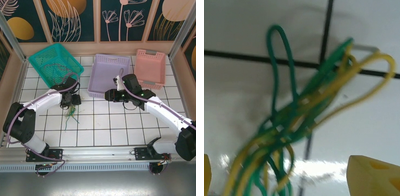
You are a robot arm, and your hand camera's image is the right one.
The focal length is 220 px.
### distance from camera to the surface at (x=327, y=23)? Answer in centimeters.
13.7 centimeters.

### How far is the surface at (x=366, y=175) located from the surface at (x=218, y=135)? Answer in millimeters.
The distance is about 96 millimeters.

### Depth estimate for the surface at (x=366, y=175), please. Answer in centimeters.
The surface at (x=366, y=175) sits about 8.1 centimeters away.

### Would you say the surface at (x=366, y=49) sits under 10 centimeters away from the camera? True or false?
false

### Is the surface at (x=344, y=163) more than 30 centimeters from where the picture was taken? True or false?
false

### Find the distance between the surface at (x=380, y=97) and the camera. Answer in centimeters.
About 15.6 centimeters.

